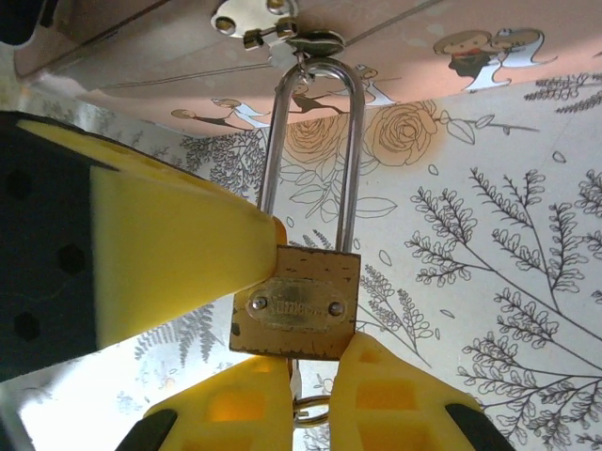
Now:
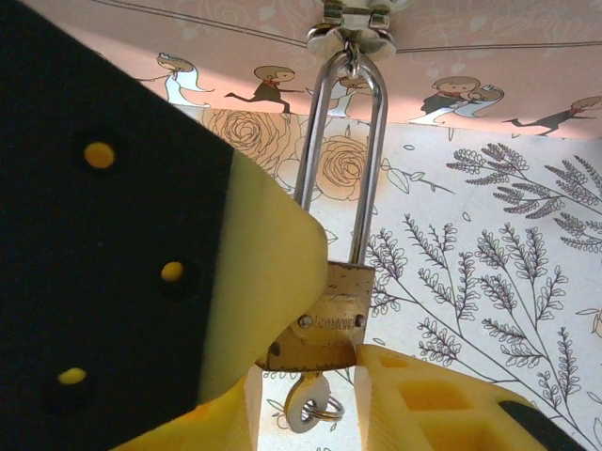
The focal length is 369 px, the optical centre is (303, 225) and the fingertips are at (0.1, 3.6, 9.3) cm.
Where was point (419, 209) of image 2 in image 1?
[489, 159]
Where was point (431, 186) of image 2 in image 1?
[504, 129]
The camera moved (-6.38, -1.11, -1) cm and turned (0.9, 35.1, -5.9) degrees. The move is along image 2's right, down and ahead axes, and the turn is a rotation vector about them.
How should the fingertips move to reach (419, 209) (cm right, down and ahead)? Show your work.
In image 1: (489, 159)
Lens distortion: small
Without the rotation = (489, 159) rotated by (-0.9, -35.1, 5.9) degrees = (254, 178)
Parallax in x = 254 − 419 = -165 px
Pixels from centre = 254 − 303 = -49 px
Depth = (focal length × move right − pixels from centre × move ahead) ÷ parallax = (369 × (-6.38) − (-49) × (-1)) ÷ (-165) = (-2354.22 − 49) ÷ (-165) = -2403.22 ÷ (-165) = 14.6 cm
Right of the camera = (x − centre x) × depth ÷ focal length = (419 − 303) × 14.6 ÷ 369 = 4.6 cm
Down from the camera = (y − centre y) × depth ÷ focal length = (209 − 225) × 14.6 ÷ 369 = -0.6 cm
From the fingertips = (right, down, depth) − fingertips = (4.6, -0.6, 14.6) − (0.1, 3.6, 9.3) = (4.5, -4.2, 5.3) cm
Would closing now pinch that exact spot? no
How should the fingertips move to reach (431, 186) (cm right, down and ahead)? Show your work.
In image 1: (504, 129)
Lens distortion: small
Without the rotation = (504, 129) rotated by (-0.9, -35.1, 5.9) degrees = (268, 154)
Parallax in x = 268 − 431 = -163 px
Pixels from centre = 268 − 303 = -35 px
Depth = (focal length × move right − pixels from centre × move ahead) ÷ parallax = (369 × (-6.38) − (-35) × (-1)) ÷ (-163) = (-2354.22 − 35) ÷ (-163) = -2389.22 ÷ (-163) = 14.7 cm
Right of the camera = (x − centre x) × depth ÷ focal length = (431 − 303) × 14.7 ÷ 369 = 5.1 cm
Down from the camera = (y − centre y) × depth ÷ focal length = (186 − 225) × 14.7 ÷ 369 = -1.6 cm
From the fingertips = (right, down, depth) − fingertips = (5.1, -1.6, 14.7) − (0.1, 3.6, 9.3) = (5.0, -5.2, 5.4) cm
Would closing now pinch that exact spot? no
